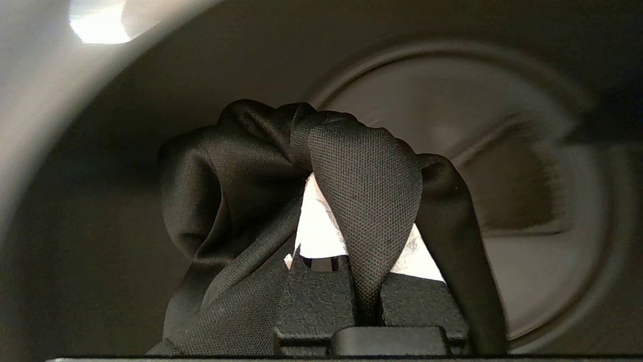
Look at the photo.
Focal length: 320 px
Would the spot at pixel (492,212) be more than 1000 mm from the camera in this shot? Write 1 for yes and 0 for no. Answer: 0
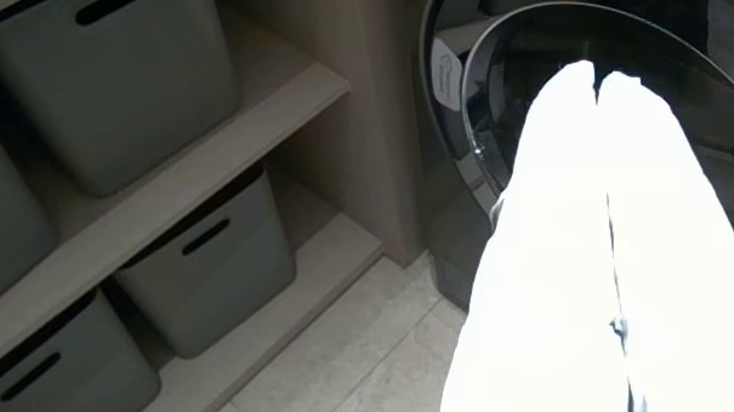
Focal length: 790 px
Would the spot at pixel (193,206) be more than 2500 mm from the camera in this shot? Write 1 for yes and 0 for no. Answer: 0
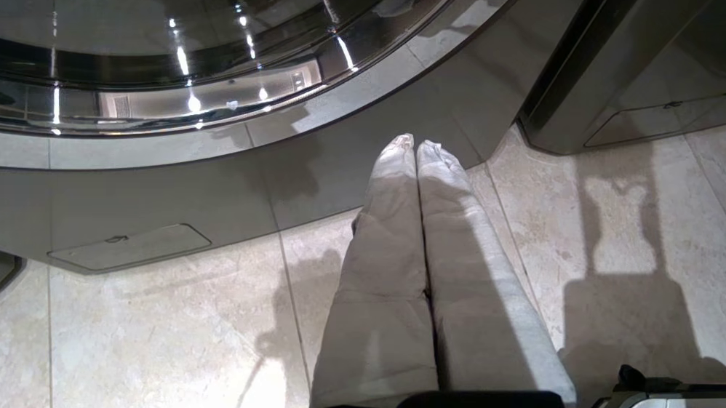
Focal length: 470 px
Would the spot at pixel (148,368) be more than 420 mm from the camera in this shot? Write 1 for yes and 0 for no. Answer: 1
